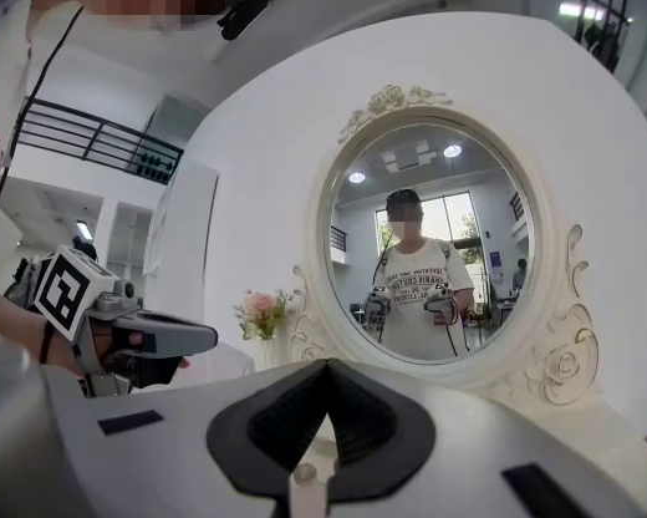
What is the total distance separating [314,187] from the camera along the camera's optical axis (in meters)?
0.50

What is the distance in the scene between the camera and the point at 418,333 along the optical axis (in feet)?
1.10

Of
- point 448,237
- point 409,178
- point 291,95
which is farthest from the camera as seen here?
point 291,95

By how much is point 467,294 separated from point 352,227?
296 mm

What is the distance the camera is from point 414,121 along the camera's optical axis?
0.39 m

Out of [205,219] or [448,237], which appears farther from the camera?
[205,219]

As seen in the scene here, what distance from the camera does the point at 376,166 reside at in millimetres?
452

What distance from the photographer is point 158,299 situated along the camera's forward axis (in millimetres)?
761

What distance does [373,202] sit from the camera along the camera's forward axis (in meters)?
0.45

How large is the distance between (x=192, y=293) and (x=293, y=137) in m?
0.92

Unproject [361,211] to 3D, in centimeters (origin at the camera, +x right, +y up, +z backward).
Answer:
(9.4, 12.0, -45.8)

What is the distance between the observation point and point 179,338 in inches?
5.69

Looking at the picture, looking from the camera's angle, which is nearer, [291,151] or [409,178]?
[409,178]

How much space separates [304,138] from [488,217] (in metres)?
0.60

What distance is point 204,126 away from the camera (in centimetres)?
206.2

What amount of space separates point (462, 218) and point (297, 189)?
45.1 cm

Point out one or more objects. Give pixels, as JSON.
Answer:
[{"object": "bottle", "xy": [305, 488]}]

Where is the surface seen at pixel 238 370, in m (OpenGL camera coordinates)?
(-0.329, -0.423, -0.618)
